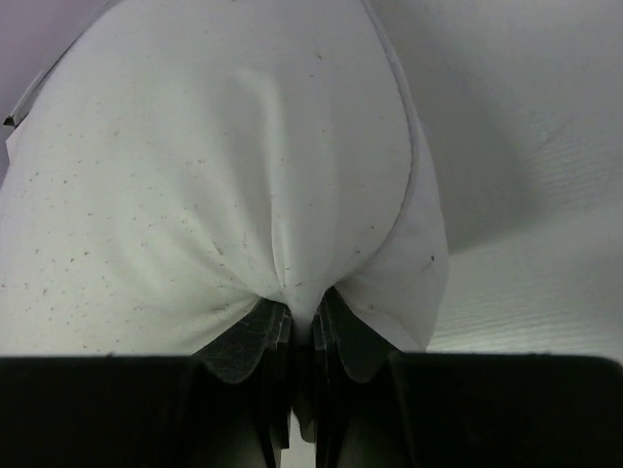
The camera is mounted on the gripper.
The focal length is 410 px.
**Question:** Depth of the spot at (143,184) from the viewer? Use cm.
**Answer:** Roughly 18.2 cm.

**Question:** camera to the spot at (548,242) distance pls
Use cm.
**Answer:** Close to 25.4 cm.

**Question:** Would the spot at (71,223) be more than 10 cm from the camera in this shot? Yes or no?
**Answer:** Yes

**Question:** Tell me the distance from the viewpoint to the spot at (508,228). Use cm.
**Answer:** Its depth is about 26.8 cm.

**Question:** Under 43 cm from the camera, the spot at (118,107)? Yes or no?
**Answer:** Yes

